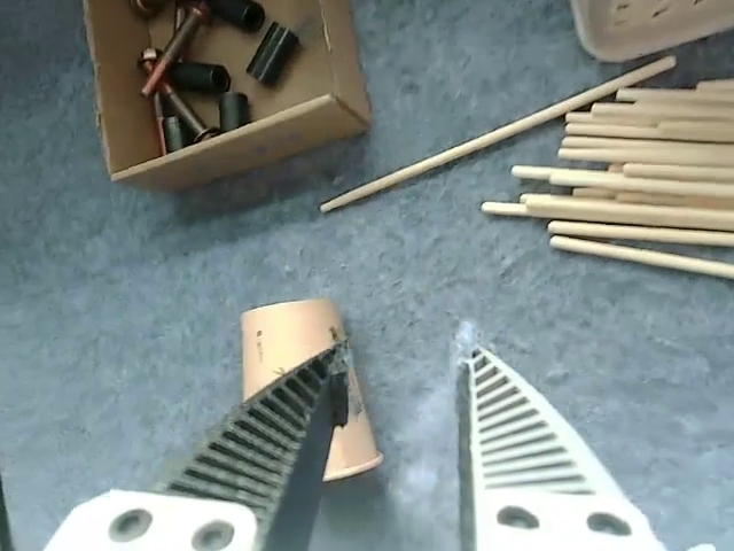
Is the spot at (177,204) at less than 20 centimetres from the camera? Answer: no
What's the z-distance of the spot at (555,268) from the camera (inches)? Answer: 10.3
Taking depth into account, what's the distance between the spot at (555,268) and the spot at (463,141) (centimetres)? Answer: 8.3
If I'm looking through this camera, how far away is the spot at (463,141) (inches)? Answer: 11.1
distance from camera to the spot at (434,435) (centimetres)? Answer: 28.6
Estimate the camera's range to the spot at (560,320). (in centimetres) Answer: 26.1
